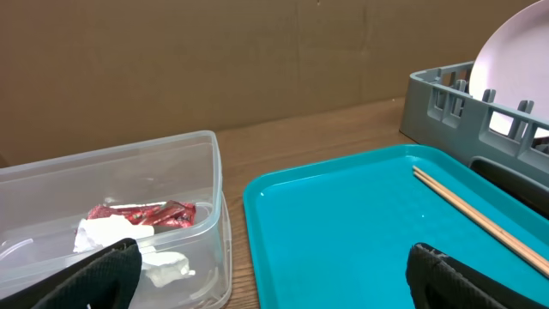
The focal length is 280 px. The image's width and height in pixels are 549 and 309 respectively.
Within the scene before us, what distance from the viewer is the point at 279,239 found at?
1.053ft

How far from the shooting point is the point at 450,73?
1.655ft

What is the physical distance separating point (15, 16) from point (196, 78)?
0.293 m

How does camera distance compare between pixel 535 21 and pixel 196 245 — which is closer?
pixel 196 245

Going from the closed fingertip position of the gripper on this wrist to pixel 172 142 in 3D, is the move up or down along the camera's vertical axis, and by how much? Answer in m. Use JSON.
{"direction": "up", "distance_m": 0.050}

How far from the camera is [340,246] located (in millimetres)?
303

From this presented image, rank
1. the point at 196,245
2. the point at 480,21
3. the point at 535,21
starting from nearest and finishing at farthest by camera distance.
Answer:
the point at 196,245 → the point at 535,21 → the point at 480,21

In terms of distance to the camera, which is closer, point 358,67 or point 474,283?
point 474,283

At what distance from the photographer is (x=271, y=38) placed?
53.8 cm

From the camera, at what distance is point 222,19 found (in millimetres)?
507

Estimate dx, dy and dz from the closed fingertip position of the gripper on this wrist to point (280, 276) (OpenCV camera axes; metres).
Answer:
(0.006, 0.088, 0.184)

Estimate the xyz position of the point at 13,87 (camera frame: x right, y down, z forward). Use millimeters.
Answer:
(-473, -122, 498)

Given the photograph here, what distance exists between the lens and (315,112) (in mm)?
631

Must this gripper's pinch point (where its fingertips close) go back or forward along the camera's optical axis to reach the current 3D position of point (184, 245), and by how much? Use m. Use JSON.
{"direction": "forward", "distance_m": 0.110}

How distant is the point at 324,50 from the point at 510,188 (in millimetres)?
393

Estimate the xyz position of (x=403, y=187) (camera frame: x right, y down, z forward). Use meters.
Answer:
(0.173, 0.043, 0.374)

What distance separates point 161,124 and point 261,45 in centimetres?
26.2

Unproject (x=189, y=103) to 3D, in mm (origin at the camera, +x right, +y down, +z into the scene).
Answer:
(-176, -107, 570)

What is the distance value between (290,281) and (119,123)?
48.1 cm

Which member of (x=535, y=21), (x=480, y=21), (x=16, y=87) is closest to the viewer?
(x=535, y=21)

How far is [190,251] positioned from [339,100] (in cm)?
50.8

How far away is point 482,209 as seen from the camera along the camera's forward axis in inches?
12.83

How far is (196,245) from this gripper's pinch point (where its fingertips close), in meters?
0.135

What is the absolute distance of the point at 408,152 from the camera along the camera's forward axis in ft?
1.421

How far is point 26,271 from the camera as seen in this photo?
184mm

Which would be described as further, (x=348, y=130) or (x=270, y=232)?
(x=348, y=130)

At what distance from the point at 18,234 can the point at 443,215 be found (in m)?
0.527
